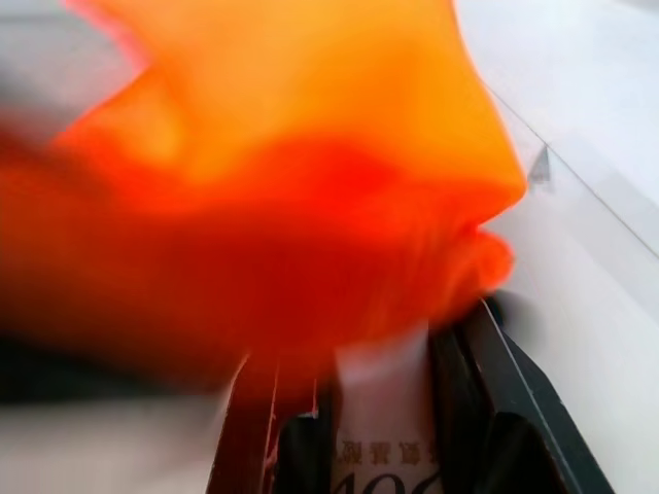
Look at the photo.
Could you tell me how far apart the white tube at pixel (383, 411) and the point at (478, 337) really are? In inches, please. ~0.8 inches
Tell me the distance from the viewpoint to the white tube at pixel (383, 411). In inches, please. ~2.8 inches
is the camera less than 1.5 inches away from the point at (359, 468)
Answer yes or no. No
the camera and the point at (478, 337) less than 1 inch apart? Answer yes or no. No
